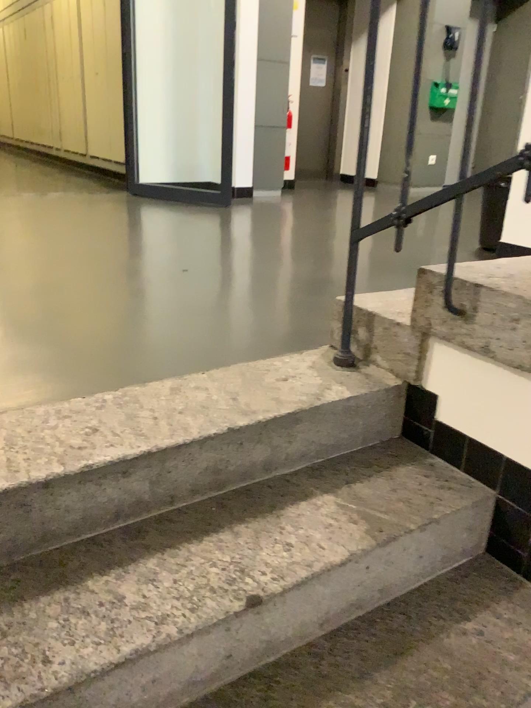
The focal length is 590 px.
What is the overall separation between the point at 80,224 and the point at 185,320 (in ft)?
6.20

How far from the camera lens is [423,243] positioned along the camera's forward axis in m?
3.22

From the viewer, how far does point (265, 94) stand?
4.83 m

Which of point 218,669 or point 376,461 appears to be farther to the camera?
point 376,461

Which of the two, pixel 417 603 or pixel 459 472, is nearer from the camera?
pixel 417 603

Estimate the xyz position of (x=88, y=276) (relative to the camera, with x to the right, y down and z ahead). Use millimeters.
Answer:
(-709, -281, 2367)

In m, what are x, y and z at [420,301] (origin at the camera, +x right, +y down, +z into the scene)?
(0.38, -0.11, 1.43)

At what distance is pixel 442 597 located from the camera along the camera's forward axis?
1.25m

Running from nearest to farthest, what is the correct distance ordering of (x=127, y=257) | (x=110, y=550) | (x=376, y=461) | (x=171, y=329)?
(x=110, y=550) < (x=376, y=461) < (x=171, y=329) < (x=127, y=257)

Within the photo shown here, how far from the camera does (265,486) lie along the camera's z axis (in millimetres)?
1324

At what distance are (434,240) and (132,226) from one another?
1725 mm

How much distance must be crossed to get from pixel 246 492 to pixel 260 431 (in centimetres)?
14

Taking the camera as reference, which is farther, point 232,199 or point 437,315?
point 232,199

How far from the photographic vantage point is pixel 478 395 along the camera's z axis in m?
1.34

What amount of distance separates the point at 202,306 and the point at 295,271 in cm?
68

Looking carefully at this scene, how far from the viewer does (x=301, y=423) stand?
137 cm

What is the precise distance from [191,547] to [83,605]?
0.72 ft

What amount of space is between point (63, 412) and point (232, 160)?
3893 millimetres

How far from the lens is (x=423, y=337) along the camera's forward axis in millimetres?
1443

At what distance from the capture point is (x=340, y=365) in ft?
5.21

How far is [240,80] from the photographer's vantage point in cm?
449

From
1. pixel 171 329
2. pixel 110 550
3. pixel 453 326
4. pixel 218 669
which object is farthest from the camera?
pixel 171 329

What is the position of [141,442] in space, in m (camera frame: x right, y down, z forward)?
(-0.24, 0.19, 1.17)
